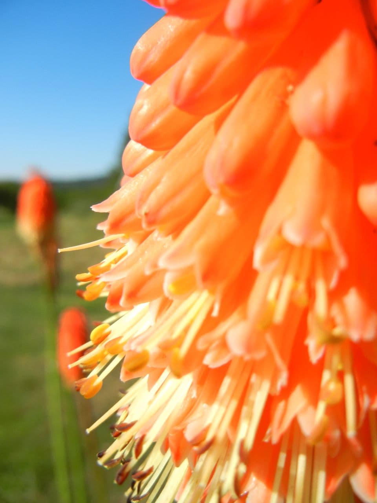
Question: Estimate the distance that separates point x=355, y=299 and the protruding stamen at x=348, y=392. Report lengths in cm. Number only.
Answer: 1.9

Question: distance camera the protruding stamen at x=348, y=392
Report lengths in cm. Number only.
Answer: 16.2

Question: Let me know the depth of the orange tubular floret at x=253, y=136. Report lengths in cm. Number only.
Answer: 15.7

Question: Camera-to-point x=271, y=91 range, in cm? Number only.
Answer: 16.0

Question: How much is the distance from point x=332, y=300 to the orange tubular floret at x=253, y=136, in cm? Number only.
Answer: 3.6

Question: Give me the depth of point x=310, y=202. Report lengths in cm. Number only.
Answer: 15.5

